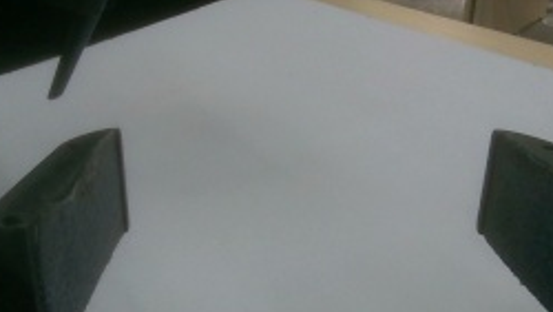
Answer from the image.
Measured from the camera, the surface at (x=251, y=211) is 32.2 centimeters away.
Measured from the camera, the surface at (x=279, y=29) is 55.8 centimeters away.
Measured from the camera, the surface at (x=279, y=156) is 36.8 centimeters away.
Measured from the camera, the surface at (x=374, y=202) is 32.2 centimeters away.
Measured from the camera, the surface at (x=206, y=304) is 26.7 centimeters away.
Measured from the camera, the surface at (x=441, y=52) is 48.6 centimeters away.
